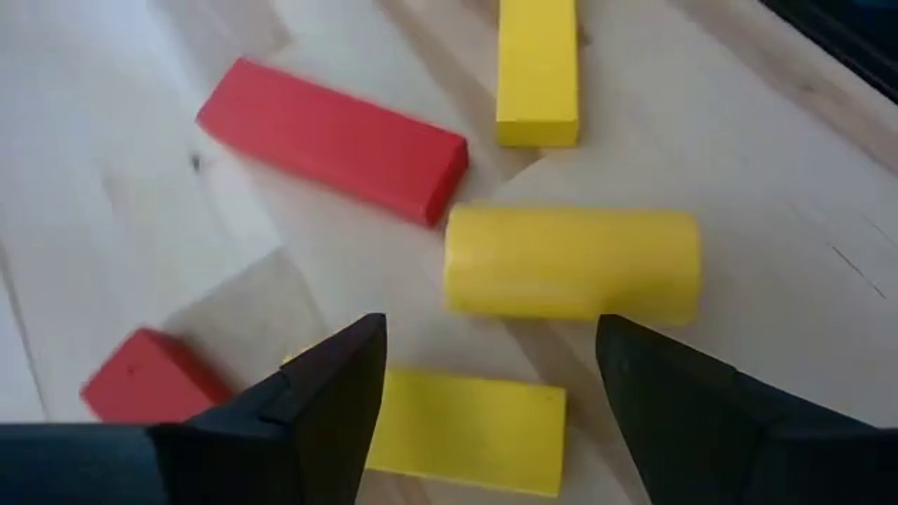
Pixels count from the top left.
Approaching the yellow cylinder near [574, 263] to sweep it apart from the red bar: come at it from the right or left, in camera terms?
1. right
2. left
2

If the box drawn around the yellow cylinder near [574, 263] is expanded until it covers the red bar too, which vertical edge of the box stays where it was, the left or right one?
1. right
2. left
1

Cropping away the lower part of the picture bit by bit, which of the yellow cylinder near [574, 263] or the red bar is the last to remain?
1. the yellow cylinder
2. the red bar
2

